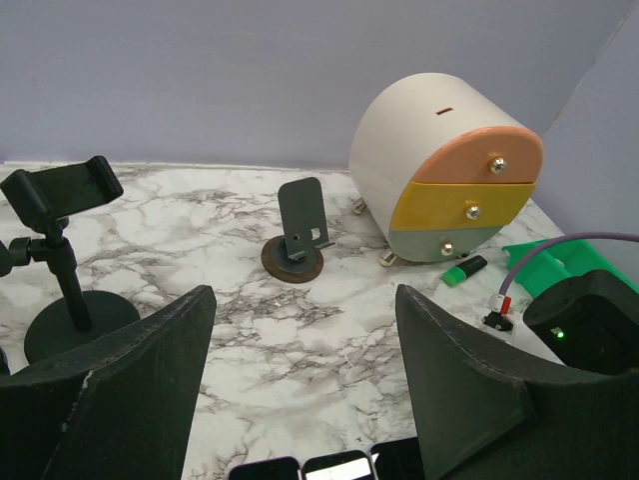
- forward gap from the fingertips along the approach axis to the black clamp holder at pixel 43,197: 11 cm
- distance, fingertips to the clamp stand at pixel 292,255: 38 cm
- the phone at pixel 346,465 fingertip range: 32 cm
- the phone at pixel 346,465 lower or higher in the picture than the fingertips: lower
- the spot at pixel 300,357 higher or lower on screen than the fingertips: lower
